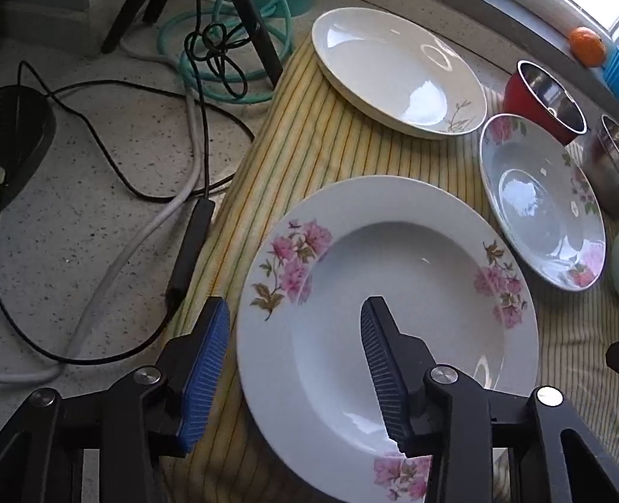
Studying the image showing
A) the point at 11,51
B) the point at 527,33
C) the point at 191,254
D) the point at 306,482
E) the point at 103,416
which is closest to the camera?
the point at 103,416

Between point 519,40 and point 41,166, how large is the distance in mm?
630

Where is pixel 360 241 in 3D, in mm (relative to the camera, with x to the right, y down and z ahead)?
(31, -6, 221)

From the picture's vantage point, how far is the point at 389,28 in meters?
0.33

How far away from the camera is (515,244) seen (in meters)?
0.24

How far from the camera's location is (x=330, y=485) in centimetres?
15.4

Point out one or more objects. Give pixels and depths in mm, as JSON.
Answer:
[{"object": "white floral plate", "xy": [421, 291], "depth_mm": 238}]

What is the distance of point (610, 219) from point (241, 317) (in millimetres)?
445

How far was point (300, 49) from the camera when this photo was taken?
0.996ft

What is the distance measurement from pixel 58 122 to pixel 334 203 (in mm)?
242

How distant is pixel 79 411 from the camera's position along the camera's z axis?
0.225 feet

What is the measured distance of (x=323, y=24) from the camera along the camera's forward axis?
285mm

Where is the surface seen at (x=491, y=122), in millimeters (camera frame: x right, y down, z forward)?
(162, -109, 280)

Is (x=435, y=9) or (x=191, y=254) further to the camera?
(x=435, y=9)

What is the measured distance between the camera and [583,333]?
26.5 cm

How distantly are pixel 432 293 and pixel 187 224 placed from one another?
0.572ft

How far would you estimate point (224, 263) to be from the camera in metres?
0.21

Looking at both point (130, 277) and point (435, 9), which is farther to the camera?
point (435, 9)
